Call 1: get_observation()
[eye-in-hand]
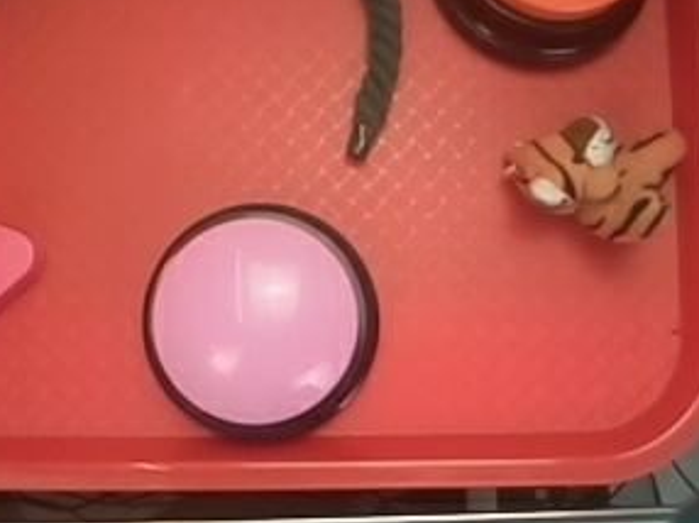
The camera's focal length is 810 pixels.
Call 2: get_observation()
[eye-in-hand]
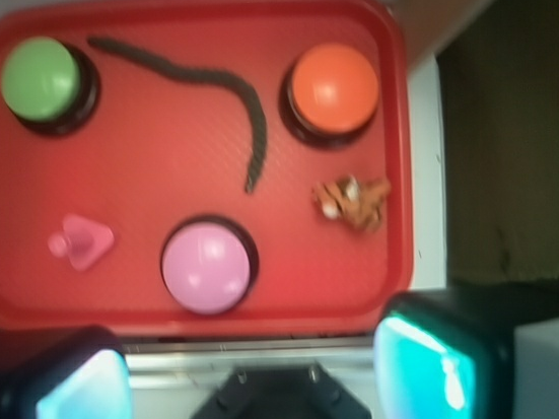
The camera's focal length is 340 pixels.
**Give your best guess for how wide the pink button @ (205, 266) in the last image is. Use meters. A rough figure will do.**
0.07

